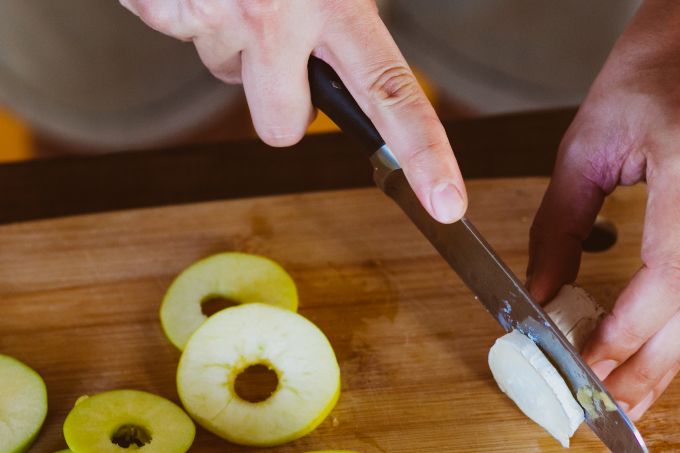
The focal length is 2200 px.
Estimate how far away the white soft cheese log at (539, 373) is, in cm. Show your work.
Endpoints: (604, 310), (515, 403)
Actual size: about 5.7 cm
Size in pixels = sqrt((604 - 515)^2 + (403 - 310)^2) = 129 px
Depth = focal length * actual size / size in pixels = 2200 * 5.7 / 129 = 97.2 cm
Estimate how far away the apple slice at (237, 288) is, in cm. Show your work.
Endpoints: (160, 321), (291, 277)
Actual size: about 6.4 cm
Size in pixels = sqrt((291 - 160)^2 + (321 - 277)^2) = 138 px
Depth = focal length * actual size / size in pixels = 2200 * 6.4 / 138 = 102.0 cm
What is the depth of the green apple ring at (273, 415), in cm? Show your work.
Endpoints: (177, 374), (340, 374)
Actual size: about 7.3 cm
Size in pixels = 340 - 177 = 163 px
Depth = focal length * actual size / size in pixels = 2200 * 7.3 / 163 = 98.5 cm
